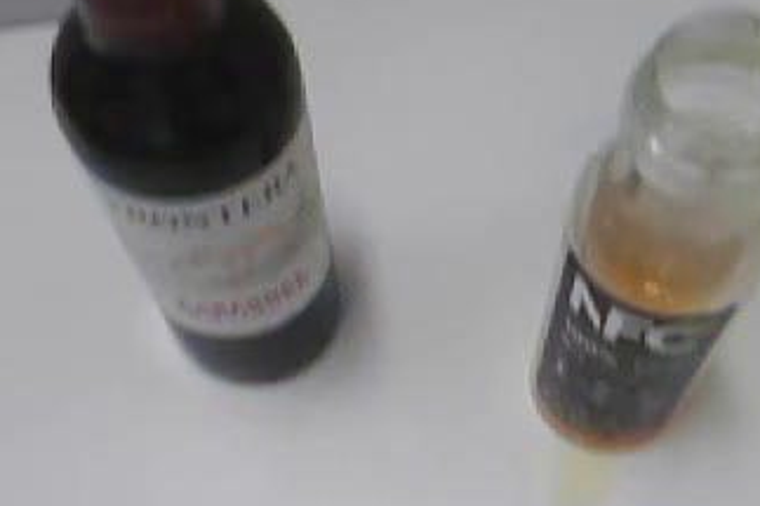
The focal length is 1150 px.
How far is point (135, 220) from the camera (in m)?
0.292
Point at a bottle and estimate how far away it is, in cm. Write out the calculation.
Location: (182, 114)
Endpoints: (63, 128), (302, 86)
Apparent span = sqrt((302 - 63)**2 + (128 - 86)**2) = 243 px
True span ~ 5.6 cm
Depth = focal length * true span / apparent span = 1150 * 5.6 / 243 = 26.5 cm
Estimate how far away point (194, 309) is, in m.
0.337
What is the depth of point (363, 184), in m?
0.435
